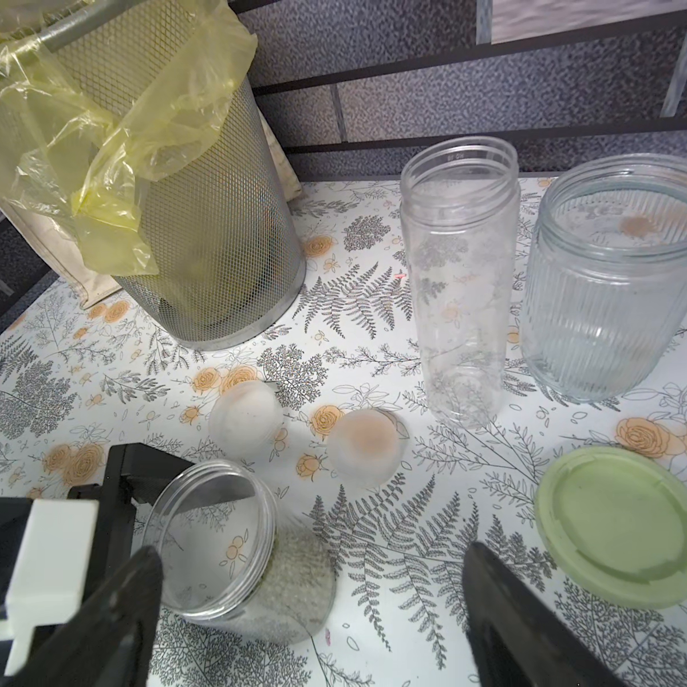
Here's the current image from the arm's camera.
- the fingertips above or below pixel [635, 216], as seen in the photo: below
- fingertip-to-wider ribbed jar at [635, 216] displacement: right 17.5 cm, up 5.4 cm and forward 15.4 cm
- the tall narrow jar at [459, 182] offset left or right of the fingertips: right 7.3 cm
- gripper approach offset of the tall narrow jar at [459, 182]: 13.9 cm
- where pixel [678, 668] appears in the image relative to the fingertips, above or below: below
